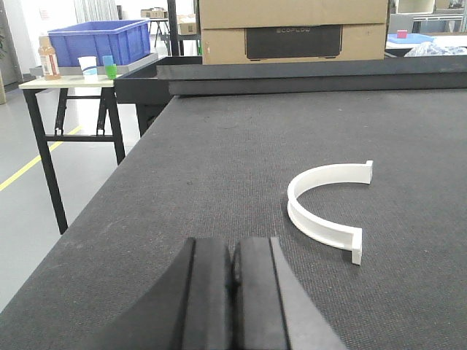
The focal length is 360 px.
The white curved pipe located at (331, 233) to the ribbed blue plastic bin located at (122, 39), how far?
[A] 3017 mm
[B] 5762 mm
[C] 1580 mm
[D] 827 mm
C
Compare the white curved pipe with the box located at (357, 41): which one is closer to the camera?
[A] the white curved pipe
[B] the box
A
What is the true length of the box located at (357, 41), not its size in pixels?
[A] 480 mm
[B] 924 mm
A
